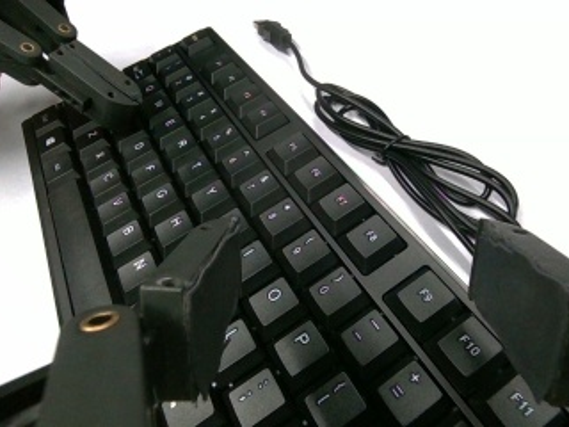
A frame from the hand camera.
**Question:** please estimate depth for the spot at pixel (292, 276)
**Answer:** About 13.8 cm.

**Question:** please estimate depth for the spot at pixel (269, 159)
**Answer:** About 17.3 cm.

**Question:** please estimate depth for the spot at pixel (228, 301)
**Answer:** About 8.1 cm.

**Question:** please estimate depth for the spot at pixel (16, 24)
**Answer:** About 19.4 cm.

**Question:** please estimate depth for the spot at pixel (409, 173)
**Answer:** About 16.1 cm.

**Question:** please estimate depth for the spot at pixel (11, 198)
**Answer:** About 22.4 cm.

